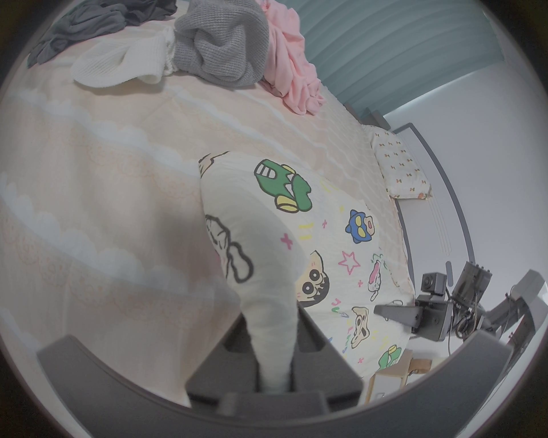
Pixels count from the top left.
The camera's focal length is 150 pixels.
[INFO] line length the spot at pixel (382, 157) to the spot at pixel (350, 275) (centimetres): 101.1
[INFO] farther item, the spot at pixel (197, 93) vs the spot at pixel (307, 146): spot at pixel (307, 146)
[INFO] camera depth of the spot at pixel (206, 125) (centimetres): 11.3
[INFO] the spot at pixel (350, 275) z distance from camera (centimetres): 16.2
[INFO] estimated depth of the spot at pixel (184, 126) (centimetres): 9.8
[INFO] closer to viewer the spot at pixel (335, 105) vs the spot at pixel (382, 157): spot at pixel (335, 105)
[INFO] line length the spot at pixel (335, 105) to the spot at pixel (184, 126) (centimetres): 84.2
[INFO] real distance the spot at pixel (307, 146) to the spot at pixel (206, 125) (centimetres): 15.9
